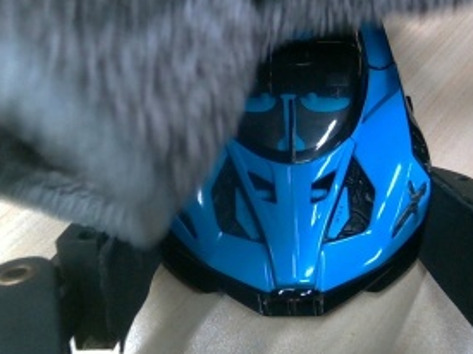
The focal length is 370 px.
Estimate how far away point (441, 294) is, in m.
0.099
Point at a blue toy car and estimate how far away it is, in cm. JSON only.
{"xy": [294, 236], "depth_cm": 8.0}
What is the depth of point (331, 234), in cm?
8.0
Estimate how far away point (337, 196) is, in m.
0.082
